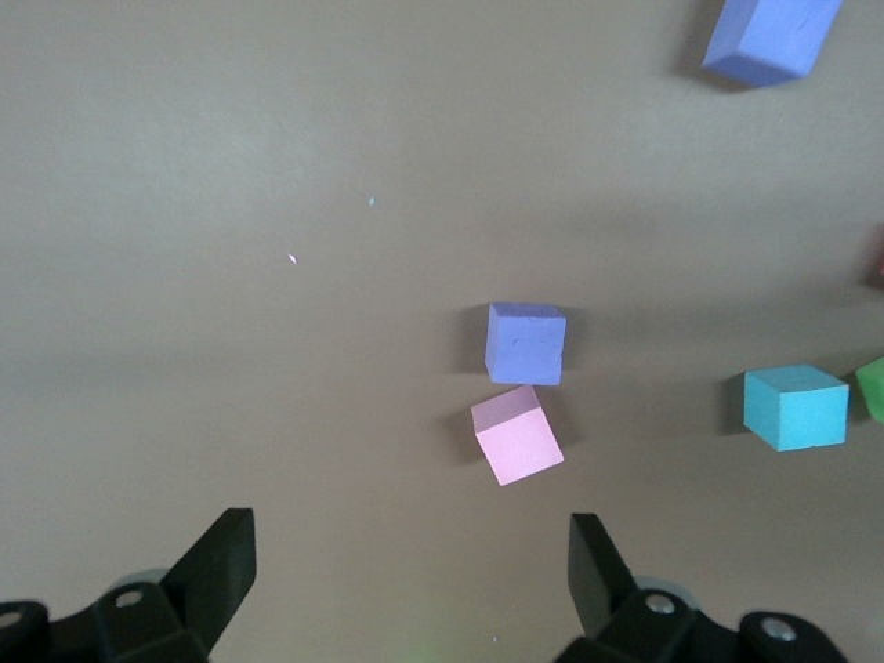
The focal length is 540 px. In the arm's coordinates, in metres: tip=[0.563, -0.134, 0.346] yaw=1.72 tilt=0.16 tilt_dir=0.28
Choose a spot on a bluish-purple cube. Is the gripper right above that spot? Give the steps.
Bluish-purple cube: pixel (526, 332)
Where the gripper would land: (427, 313)
Gap right in the picture ≈ 0.085 m
Gap up in the picture ≈ -0.007 m
Picture right, in the arm's axes = (cos(yaw), sin(yaw)) = (cos(1.72), sin(1.72)) = (-0.149, 0.989)
Picture up, in the arm's axes = (-sin(yaw), cos(yaw)) = (-0.989, -0.149)
Move = gap right × picture right + gap up × picture up = 0.085 × (-0.149, 0.989) + (-0.007) × (-0.989, -0.149) = (-0.006, 0.085) m
Goal = tip + move = (0.563, -0.134) + (-0.006, 0.085) = (0.557, -0.049) m
Distance to move = √((-0.006)² + 0.085²) = 0.085 m
Lined up (within 0.02 m)? 0.085 ≥ 0.02, so no
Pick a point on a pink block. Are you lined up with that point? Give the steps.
Pink block: pixel (517, 441)
Where the gripper would land: (427, 313)
Gap right in the picture ≈ 0.078 m
Gap up in the picture ≈ -0.108 m
Picture right, in the arm's axes = (cos(yaw), sin(yaw)) = (cos(1.72), sin(1.72)) = (-0.149, 0.989)
Picture up, in the arm's axes = (-sin(yaw), cos(yaw)) = (-0.989, -0.149)
Move = gap right × picture right + gap up × picture up = 0.078 × (-0.149, 0.989) + (-0.108) × (-0.989, -0.149) = (0.095, 0.093) m
Goal = tip + move = (0.563, -0.134) + (0.095, 0.093) = (0.658, -0.041) m
Distance to move = √(0.095² + 0.093²) = 0.133 m
Lined up (within 0.02 m)? 0.133 ≥ 0.02, so no
